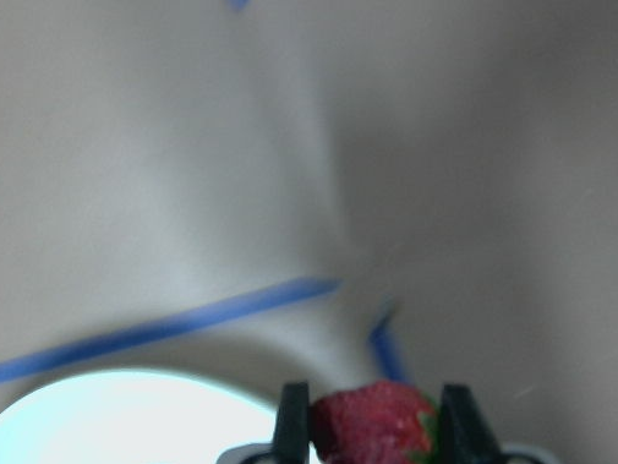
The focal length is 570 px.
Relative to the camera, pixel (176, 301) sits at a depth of 10.5 inches.
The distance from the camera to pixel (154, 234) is 10.1 inches.
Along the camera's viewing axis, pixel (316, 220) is 9.6 inches out.
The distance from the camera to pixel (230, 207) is 9.8 inches.
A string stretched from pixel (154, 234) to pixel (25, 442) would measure 5.2 inches.
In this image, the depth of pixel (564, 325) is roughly 9.7 inches.
